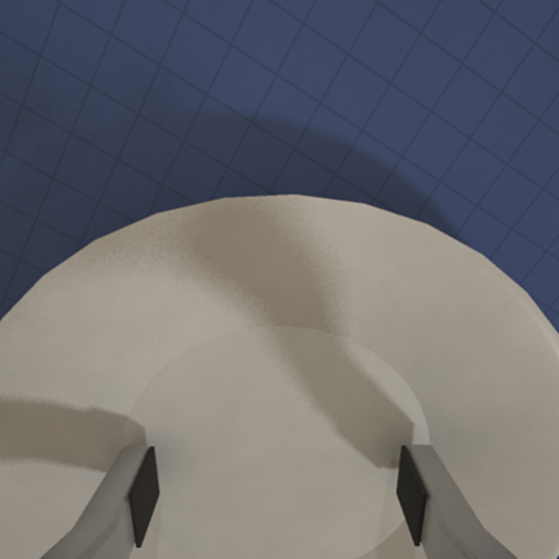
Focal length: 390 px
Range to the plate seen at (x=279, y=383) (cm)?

Looks like 11.8 centimeters.

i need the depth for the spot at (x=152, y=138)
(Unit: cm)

Its depth is about 10.0 centimeters.

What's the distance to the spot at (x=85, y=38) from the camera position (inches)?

It's about 3.7 inches away.

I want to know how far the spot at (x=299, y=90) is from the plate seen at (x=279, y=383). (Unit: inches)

I get 3.2 inches.

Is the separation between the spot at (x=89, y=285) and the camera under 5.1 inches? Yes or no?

yes

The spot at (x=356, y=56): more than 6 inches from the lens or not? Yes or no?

no

